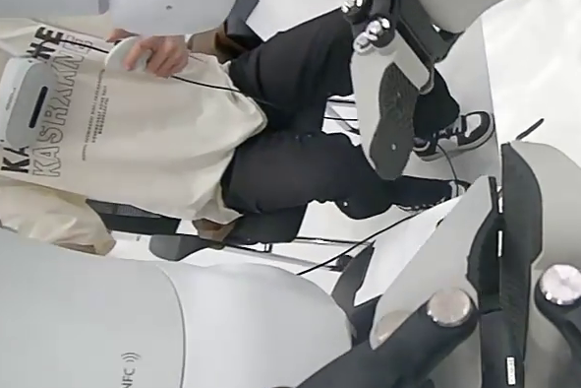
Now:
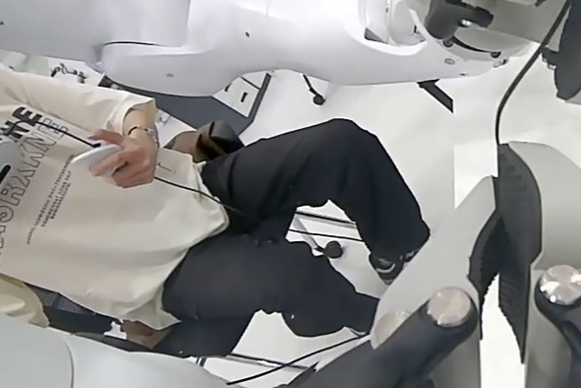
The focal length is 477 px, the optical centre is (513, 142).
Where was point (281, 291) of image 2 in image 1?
[330, 181]
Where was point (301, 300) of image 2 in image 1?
[350, 189]
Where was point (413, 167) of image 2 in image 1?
hidden
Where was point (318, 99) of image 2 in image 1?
out of view
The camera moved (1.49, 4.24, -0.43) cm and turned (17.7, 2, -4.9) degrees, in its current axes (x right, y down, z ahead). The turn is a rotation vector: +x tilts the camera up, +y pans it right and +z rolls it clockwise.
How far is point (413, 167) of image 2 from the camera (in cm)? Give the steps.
In image 1: hidden, so can't triangulate
Depth by eye ≈ 153.1 cm
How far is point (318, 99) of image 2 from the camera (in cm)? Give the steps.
In image 1: out of view, so can't triangulate
Depth by eye ≈ 227.2 cm
